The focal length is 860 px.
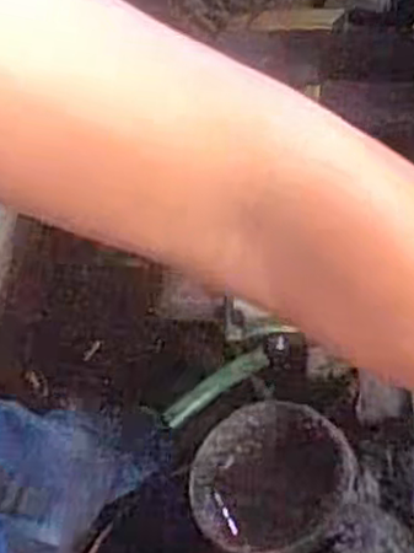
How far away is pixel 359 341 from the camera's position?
1.059 feet

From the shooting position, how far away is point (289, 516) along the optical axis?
664mm

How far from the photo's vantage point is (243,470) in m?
0.697

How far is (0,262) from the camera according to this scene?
1468 millimetres

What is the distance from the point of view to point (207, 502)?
68.9 centimetres

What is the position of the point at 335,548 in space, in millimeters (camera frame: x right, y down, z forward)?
(93, 191, 645)

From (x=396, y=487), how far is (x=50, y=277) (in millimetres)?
977

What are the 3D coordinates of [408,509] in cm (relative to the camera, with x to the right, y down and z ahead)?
(14.5, 16.4, 63.9)

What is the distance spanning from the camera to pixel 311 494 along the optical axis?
2.193 ft

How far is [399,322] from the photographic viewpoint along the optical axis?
1.008ft

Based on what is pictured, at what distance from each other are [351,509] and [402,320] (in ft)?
1.246

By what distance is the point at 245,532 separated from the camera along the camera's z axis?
669mm

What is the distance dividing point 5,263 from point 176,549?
0.601 m

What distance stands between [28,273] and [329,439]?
929 mm

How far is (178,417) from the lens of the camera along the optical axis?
80.0cm

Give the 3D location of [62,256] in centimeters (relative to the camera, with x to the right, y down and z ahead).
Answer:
(-24.7, -3.9, 150.8)
